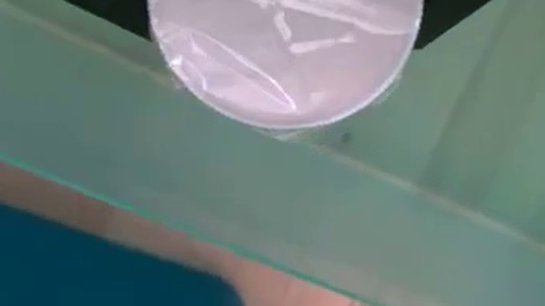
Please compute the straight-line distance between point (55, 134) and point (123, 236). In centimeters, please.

4.4 centimetres

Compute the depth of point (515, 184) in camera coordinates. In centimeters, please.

18.1 centimetres

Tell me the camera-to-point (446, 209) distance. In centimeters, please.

18.7 centimetres

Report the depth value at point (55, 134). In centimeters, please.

18.5 centimetres

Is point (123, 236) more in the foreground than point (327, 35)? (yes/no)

No

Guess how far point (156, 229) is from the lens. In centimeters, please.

19.8 centimetres

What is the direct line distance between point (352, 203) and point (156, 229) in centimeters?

7.4 centimetres

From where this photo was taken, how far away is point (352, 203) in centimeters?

18.9 centimetres

